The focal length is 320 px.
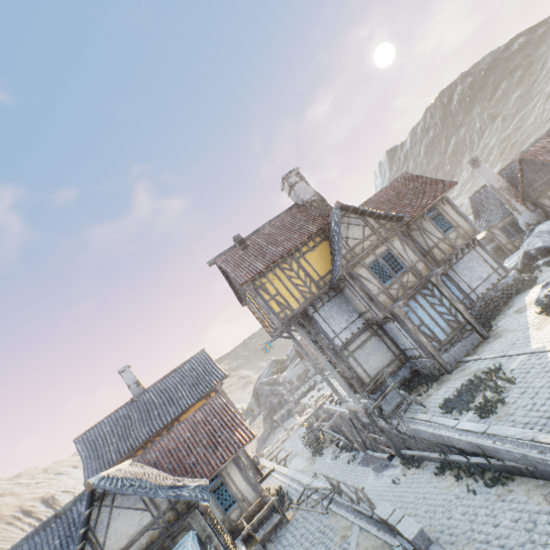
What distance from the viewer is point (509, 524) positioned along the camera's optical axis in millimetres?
7225

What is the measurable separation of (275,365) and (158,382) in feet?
151

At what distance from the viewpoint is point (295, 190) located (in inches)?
839

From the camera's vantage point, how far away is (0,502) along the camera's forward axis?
62253 mm

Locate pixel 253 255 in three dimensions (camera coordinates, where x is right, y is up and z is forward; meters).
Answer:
(-1.29, 1.14, 19.06)

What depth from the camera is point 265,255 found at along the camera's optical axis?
18.5 m

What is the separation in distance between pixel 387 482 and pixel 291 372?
36581 millimetres

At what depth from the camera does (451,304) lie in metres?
15.9

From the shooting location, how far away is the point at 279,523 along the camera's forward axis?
1316 centimetres

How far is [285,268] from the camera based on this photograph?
18.0 meters

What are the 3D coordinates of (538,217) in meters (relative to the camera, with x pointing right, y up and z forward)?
(18.77, 4.04, 22.42)

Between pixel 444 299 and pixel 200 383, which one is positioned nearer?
pixel 444 299

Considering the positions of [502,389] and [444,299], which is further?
[444,299]

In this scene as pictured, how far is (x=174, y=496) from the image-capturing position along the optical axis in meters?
10.2

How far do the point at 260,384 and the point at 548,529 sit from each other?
57.7 metres

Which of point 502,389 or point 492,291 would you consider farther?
point 492,291

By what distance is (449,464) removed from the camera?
1182cm

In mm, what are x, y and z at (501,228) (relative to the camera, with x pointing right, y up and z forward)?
(19007, 3835, 26375)

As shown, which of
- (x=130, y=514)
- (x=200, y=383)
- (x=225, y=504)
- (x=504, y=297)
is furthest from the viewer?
(x=200, y=383)

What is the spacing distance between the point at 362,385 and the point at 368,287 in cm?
558

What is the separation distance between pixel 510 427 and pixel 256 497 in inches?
484

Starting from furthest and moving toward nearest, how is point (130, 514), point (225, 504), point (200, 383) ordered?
point (200, 383), point (225, 504), point (130, 514)

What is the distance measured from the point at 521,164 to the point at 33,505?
90290 millimetres
